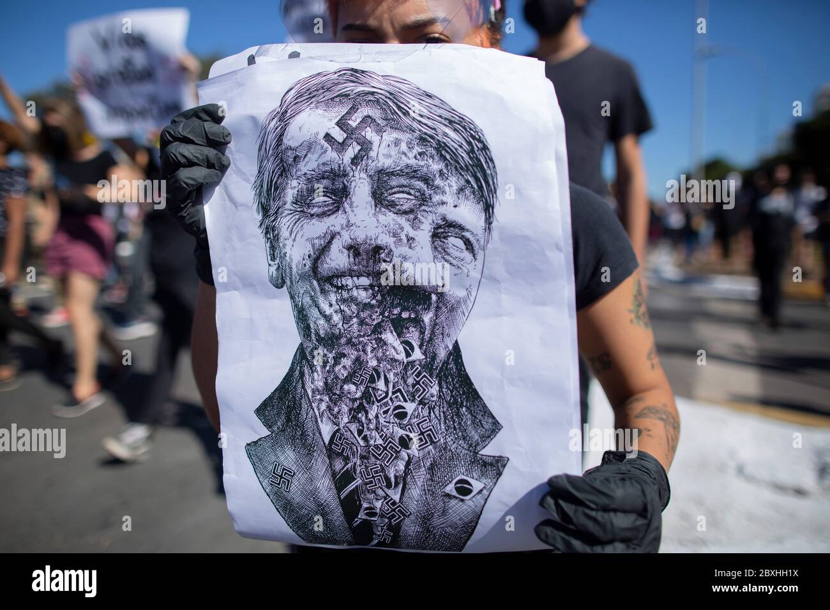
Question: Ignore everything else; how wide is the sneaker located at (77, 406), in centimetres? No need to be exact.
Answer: Around 10 centimetres.

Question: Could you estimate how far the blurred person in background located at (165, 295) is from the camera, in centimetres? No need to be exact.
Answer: Around 231 centimetres.

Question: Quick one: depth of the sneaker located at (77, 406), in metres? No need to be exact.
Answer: Around 2.83 metres.

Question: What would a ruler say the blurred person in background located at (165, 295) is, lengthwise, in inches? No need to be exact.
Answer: Around 58 inches.

